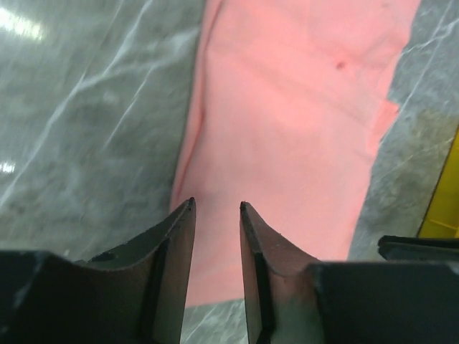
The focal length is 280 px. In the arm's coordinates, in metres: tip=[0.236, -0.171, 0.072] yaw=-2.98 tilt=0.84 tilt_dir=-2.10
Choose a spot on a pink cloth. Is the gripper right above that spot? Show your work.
Pink cloth: at (292, 114)
Going straight down, the gripper lands at: (169, 179)
Error right in the picture ≈ 0.102 m
Error up in the picture ≈ 0.043 m
Picture right, in the arm's axes = (cos(yaw), sin(yaw)) = (cos(-2.98), sin(-2.98)) = (-0.987, -0.161)
Picture up, in the arm's axes = (-sin(yaw), cos(yaw)) = (0.161, -0.987)
Move = error right × picture right + error up × picture up = 0.102 × (-0.987, -0.161) + 0.043 × (0.161, -0.987) = (-0.094, -0.059) m
Target = tip + move = (0.236, -0.171) + (-0.094, -0.059) = (0.142, -0.230) m
Length of the move = √((-0.094)² + (-0.059)²) = 0.111 m
Lined up (within 0.02 m)? 0.111 ≥ 0.02, so no
